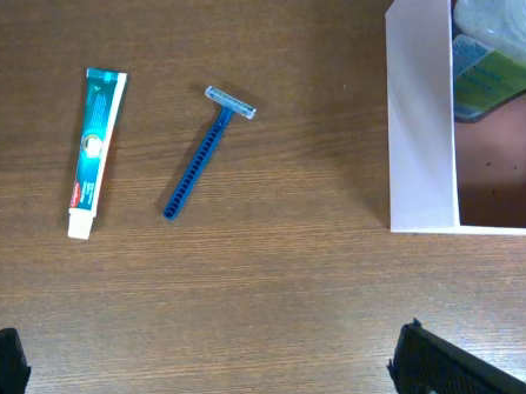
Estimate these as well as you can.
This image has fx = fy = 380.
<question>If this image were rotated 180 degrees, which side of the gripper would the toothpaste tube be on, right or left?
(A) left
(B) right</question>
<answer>B</answer>
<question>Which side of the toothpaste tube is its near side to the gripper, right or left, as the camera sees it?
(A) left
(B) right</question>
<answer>B</answer>
